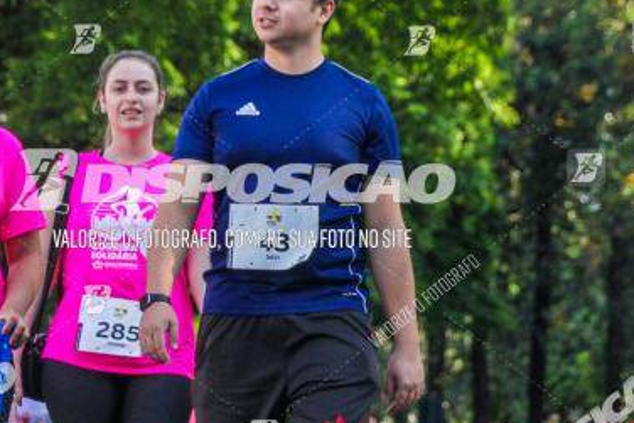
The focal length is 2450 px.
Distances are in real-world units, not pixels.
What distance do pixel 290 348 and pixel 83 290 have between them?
1563 mm

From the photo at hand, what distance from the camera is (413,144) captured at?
32.2 metres

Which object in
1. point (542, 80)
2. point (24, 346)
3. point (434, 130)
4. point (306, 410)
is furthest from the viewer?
point (542, 80)

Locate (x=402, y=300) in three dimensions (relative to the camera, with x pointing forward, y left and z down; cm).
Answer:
(699, -24, 25)

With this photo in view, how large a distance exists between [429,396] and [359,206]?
123 feet

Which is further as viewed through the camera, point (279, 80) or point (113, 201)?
point (113, 201)

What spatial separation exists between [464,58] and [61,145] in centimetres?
507

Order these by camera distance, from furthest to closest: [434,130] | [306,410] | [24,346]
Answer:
[434,130] → [24,346] → [306,410]

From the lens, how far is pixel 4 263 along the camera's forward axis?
24.0 ft

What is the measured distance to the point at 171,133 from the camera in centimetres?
2917

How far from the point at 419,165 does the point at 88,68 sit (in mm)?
6695

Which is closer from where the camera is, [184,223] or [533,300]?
[184,223]

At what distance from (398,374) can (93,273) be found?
177 cm

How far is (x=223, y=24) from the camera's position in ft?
90.0

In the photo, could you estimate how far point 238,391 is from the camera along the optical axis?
689 cm

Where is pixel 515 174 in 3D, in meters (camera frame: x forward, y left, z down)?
(45.30, -3.66, -0.69)

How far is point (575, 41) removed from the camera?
35362mm

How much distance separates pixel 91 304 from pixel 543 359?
125ft

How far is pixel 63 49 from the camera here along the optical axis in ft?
92.2

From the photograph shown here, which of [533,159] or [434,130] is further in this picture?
[533,159]

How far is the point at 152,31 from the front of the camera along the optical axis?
27.5 meters

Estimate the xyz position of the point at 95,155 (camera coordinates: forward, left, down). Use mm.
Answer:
(8467, 769, -193)

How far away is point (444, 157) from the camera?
34372 millimetres
